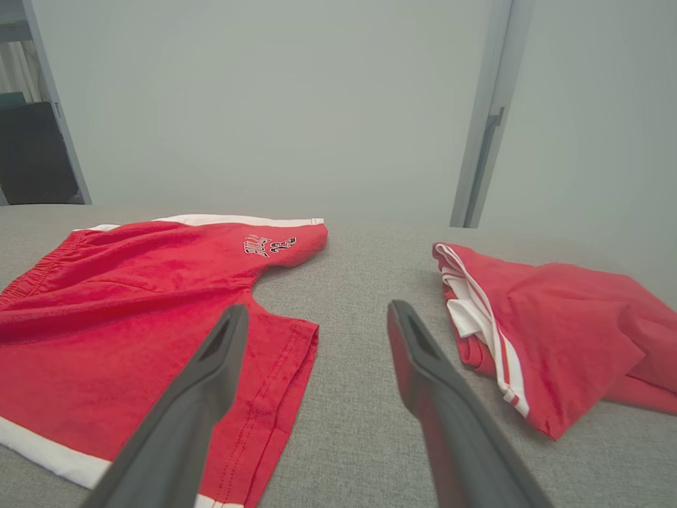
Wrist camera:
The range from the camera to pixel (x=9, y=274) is 35.1 cm.
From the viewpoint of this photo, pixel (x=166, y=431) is 6.1 cm away.
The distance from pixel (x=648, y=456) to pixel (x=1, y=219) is 82.3 cm.
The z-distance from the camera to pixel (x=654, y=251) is 79.8 cm.
